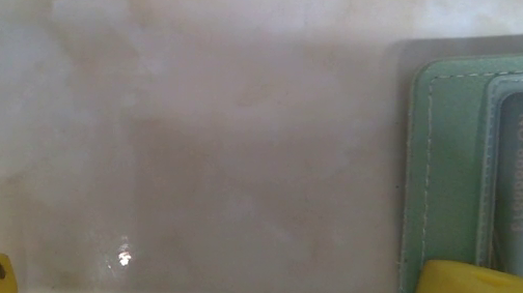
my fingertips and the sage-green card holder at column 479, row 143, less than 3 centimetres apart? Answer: nope
